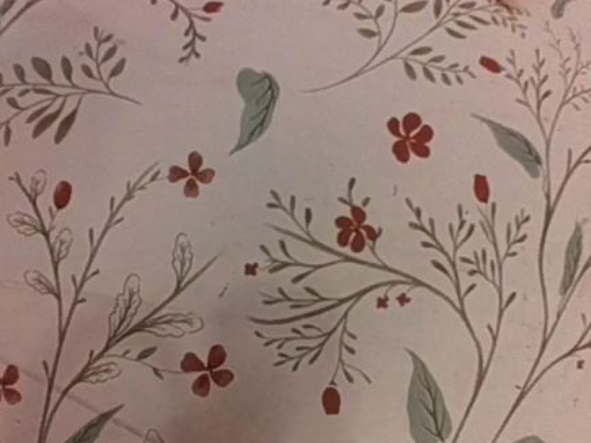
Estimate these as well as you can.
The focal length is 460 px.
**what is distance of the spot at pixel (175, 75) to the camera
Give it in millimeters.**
134

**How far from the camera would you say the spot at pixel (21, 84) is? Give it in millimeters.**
126

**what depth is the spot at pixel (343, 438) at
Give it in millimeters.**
123

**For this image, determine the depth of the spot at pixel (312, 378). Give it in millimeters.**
125

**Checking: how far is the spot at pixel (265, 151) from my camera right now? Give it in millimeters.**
134

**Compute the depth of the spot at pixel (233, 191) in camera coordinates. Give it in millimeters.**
130

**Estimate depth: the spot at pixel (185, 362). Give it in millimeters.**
120

